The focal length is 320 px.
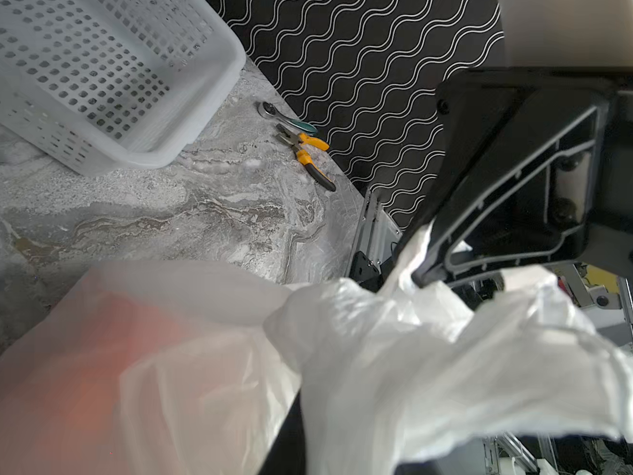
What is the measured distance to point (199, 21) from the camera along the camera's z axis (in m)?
0.410

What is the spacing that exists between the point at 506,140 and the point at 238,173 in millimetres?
424

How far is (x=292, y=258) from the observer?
0.508 metres

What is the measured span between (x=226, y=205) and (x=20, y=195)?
199 millimetres

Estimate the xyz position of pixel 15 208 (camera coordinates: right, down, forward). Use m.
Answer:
(-0.245, -0.024, 0.293)

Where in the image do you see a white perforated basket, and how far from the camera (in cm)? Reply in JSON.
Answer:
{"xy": [71, 62], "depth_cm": 36.5}

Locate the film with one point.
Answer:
(106,337)

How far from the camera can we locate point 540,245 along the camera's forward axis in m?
0.128

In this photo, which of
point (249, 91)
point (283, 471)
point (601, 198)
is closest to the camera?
point (283, 471)

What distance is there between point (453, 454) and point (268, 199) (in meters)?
0.588

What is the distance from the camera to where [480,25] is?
1.644 feet

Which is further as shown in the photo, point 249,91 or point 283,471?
point 249,91

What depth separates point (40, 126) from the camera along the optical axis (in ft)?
0.917

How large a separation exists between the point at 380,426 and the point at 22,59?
1.445 feet

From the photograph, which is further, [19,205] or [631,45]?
[19,205]

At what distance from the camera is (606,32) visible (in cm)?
9.9

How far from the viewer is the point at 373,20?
55.5cm

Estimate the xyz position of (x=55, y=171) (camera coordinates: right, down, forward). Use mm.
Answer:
(-239, -59, 323)

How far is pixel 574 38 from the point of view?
0.107 m
